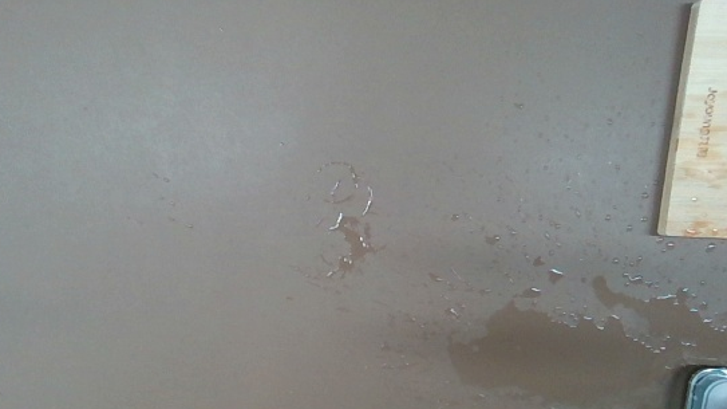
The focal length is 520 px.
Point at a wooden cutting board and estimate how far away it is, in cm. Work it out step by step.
Location: (707, 176)
Edge pixels: (704, 0), (704, 236)
Size in pixels = 236 - 0 = 236 px
Real size ≈ 23.8 cm
Distance = focal length · real size / size in pixels = 520 · 23.8 / 236 = 52.4 cm
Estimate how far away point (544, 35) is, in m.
0.54
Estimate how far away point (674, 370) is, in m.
0.60
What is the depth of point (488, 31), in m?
0.54
